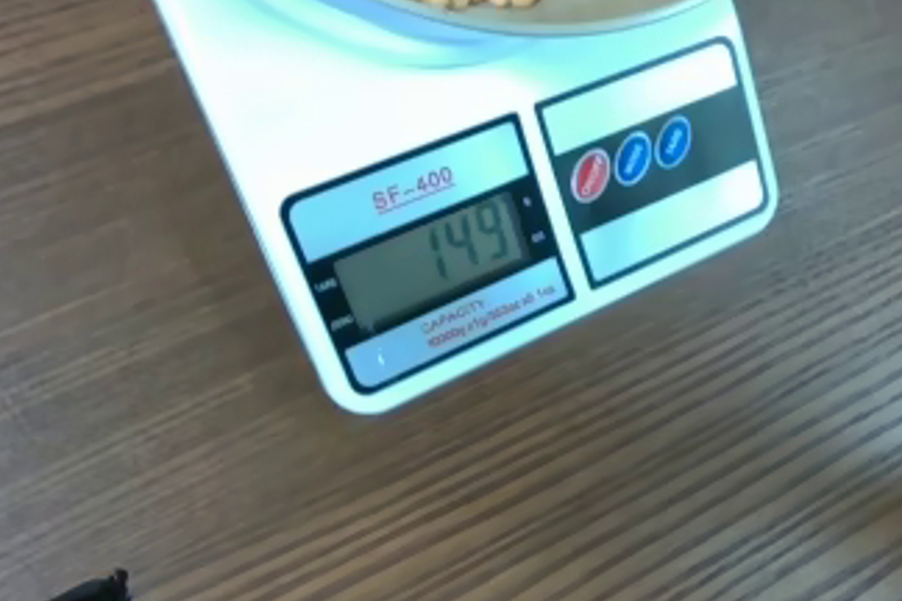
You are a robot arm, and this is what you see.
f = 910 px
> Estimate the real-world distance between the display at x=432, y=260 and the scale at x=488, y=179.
1.0 in
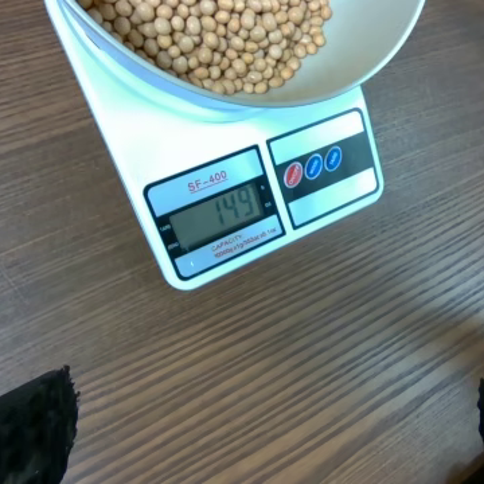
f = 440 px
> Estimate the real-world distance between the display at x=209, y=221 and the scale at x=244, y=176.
1.2 in
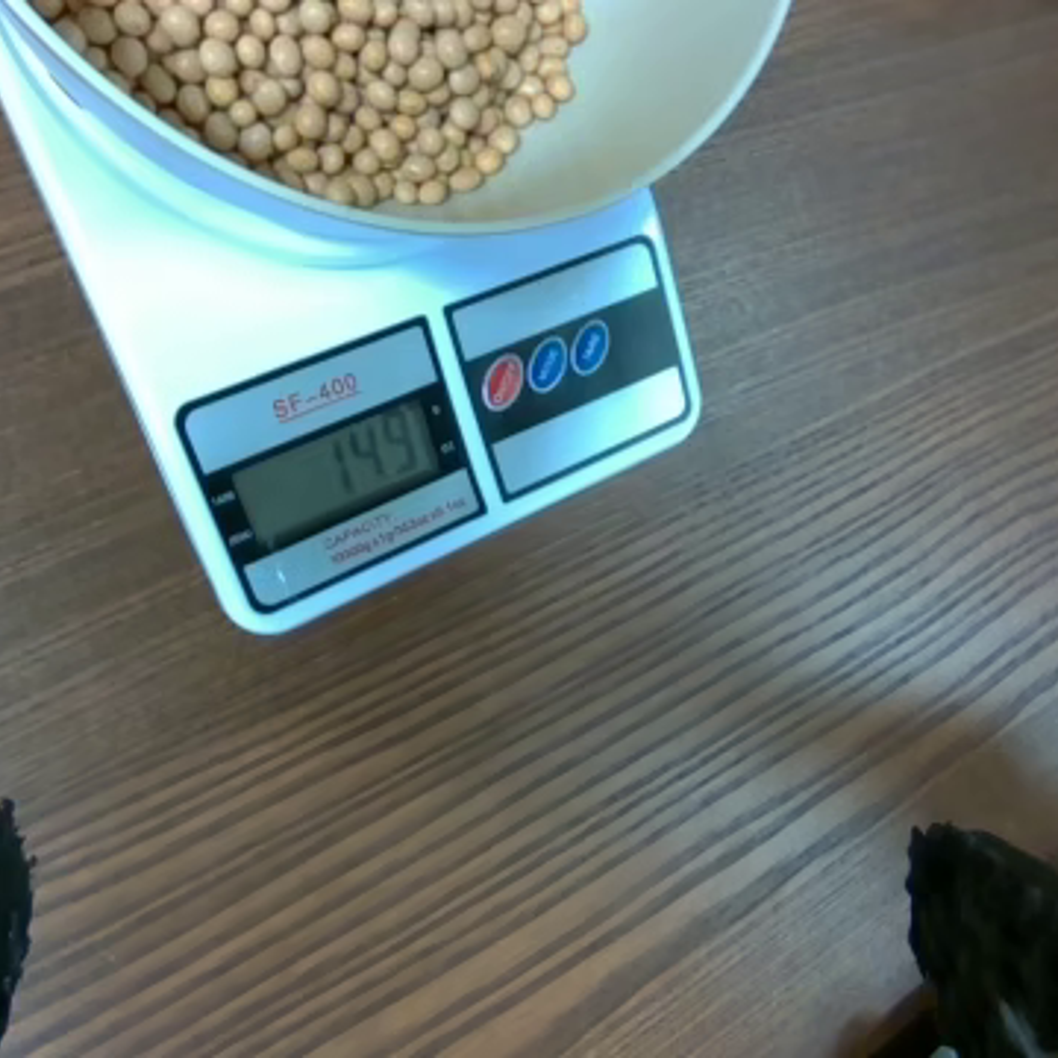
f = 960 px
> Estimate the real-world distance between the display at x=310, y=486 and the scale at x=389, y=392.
1.2 in
